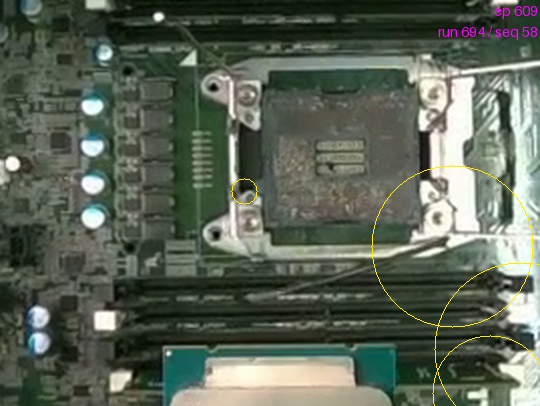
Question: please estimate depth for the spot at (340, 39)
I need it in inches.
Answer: 11.8 inches

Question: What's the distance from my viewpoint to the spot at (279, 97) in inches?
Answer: 11.8 inches

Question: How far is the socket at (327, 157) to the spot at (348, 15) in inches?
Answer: 2.2 inches

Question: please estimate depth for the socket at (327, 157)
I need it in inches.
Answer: 11.8 inches

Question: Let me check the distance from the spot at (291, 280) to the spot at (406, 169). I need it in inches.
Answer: 2.3 inches

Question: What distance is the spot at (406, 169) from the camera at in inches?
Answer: 11.8 inches

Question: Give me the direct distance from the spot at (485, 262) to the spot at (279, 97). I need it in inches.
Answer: 3.9 inches

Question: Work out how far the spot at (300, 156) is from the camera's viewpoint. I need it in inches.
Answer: 11.8 inches

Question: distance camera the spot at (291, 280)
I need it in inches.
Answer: 11.9 inches

